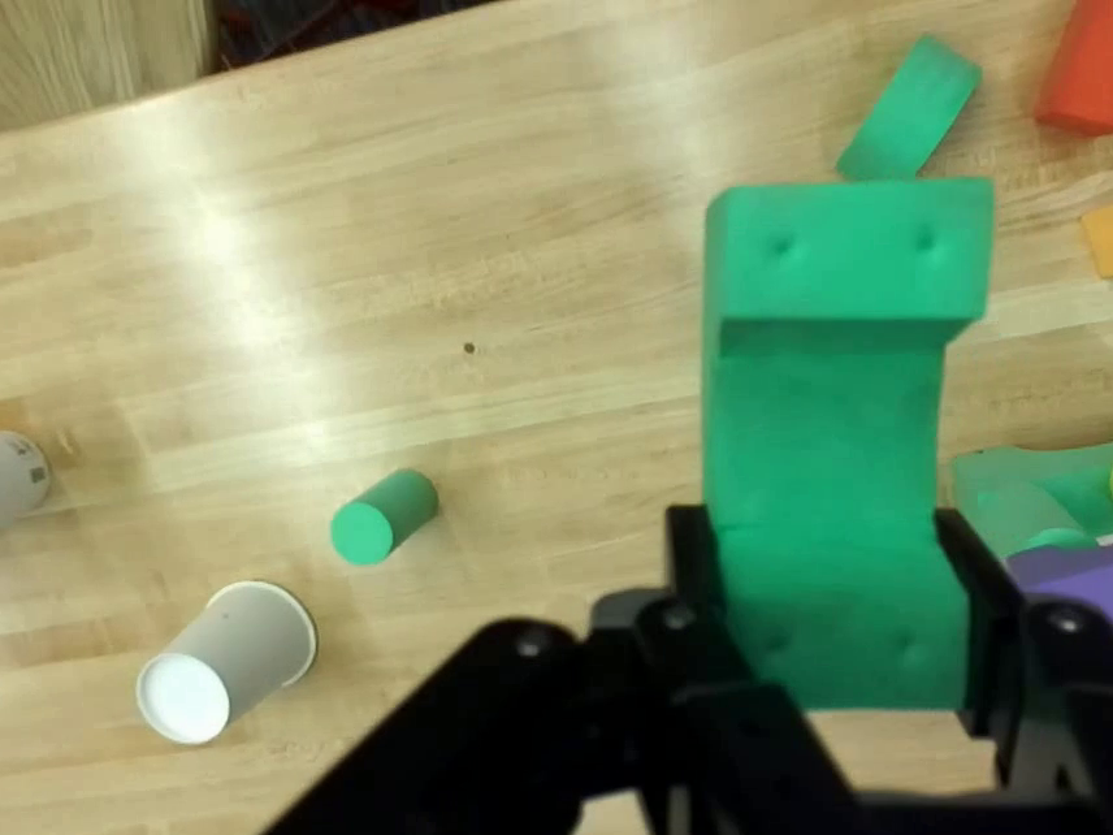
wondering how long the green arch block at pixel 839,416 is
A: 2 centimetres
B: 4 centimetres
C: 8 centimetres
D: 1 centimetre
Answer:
C
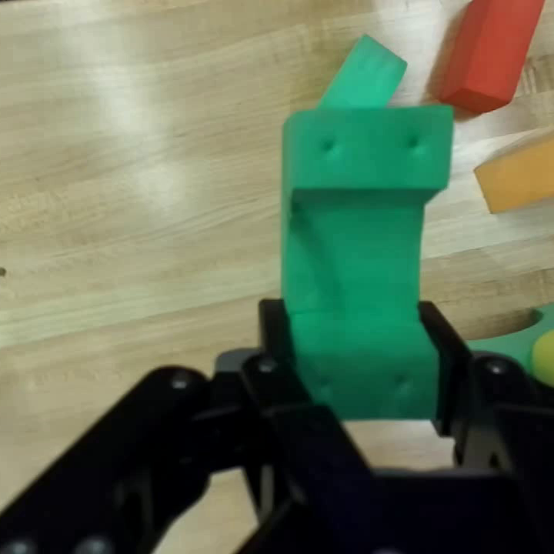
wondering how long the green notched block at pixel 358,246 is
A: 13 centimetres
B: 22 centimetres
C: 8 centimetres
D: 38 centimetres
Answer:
C
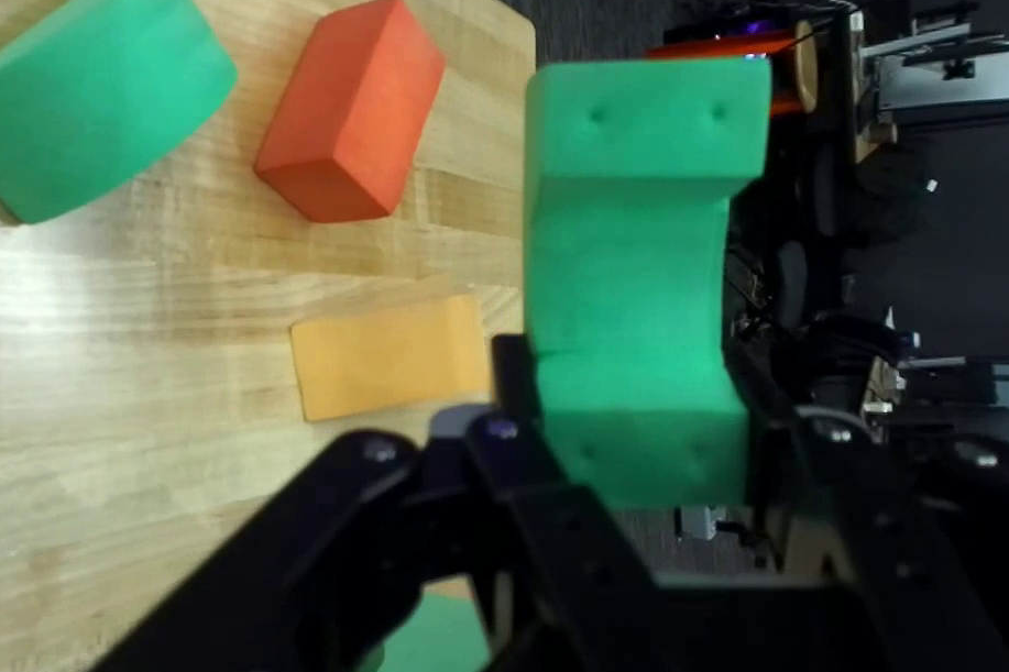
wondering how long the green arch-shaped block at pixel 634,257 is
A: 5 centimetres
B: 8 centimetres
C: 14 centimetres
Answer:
B
